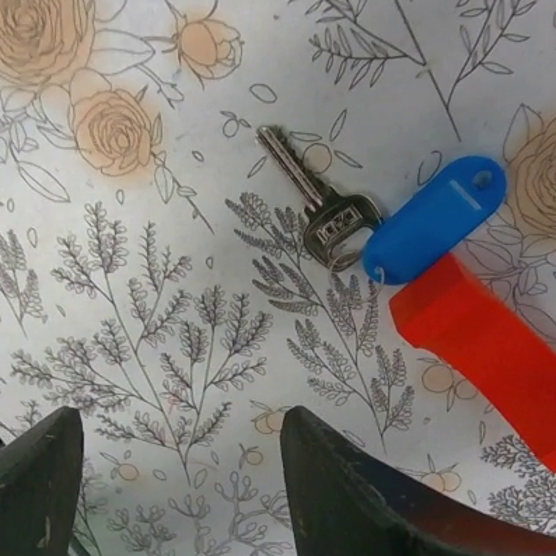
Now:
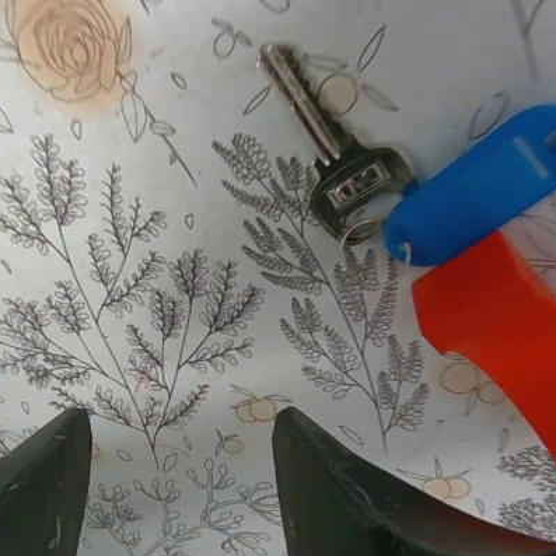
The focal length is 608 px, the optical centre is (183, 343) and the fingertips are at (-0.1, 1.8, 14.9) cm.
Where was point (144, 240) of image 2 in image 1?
[174, 280]
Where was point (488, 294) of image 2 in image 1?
[449, 304]
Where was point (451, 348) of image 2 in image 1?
[426, 349]
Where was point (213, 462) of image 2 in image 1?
[238, 475]
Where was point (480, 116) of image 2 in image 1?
[423, 167]
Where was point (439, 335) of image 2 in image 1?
[415, 340]
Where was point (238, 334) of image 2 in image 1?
[253, 354]
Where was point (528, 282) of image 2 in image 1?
[479, 291]
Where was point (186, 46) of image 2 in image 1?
[203, 131]
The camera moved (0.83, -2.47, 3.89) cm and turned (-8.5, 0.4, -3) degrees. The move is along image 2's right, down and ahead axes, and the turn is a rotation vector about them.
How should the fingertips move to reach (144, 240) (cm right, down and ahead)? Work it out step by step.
In image 1: (174, 280)
Lens distortion: small
Without the rotation = (174, 280) rotated by (8.5, -0.4, 3) degrees = (175, 186)
Parallax in y = 186 - 240 = -54 px
Pixels from centre = 186 - 343 = -157 px
Depth = (focal length · move down - pixels from centre · move ahead) / parallax = (608 · (-2.47) - (-157) · 3.89) / (-54) = (-1501.76 - (-610.73)) / (-54) = -891.03 / (-54) = 16.5 cm
Right of the camera = (x - centre x) · depth / focal length = (144 - 183) · 16.5 / 608 = -1.1 cm
Down from the camera = (y - centre y) · depth / focal length = (240 - 343) · 16.5 / 608 = -2.8 cm
Offset = (right, down, depth) - fingertips = (-1.1, -2.8, 16.5) - (-0.1, 1.8, 14.9) = (-1.0, -4.6, 1.6) cm
Is that point where the fingertips would close? no
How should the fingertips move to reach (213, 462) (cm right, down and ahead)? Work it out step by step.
In image 1: (238, 475)
Lens distortion: small
Without the rotation = (238, 475) rotated by (8.5, -0.4, 3) degrees = (228, 385)
Parallax in y = 385 - 462 = -77 px
Pixels from centre = 385 - 343 = 42 px
Depth = (focal length · move down - pixels from centre · move ahead) / parallax = (608 · (-2.47) - 42 · 3.89) / (-77) = (-1501.76 - 163.38) / (-77) = -1665.14 / (-77) = 21.6 cm
Right of the camera = (x - centre x) · depth / focal length = (213 - 183) · 21.6 / 608 = 1.1 cm
Down from the camera = (y - centre y) · depth / focal length = (462 - 343) · 21.6 / 608 = 4.2 cm
Offset = (right, down, depth) - fingertips = (1.1, 4.2, 21.6) - (-0.1, 1.8, 14.9) = (1.2, 2.4, 6.7) cm
Is that point where the fingertips would close? no
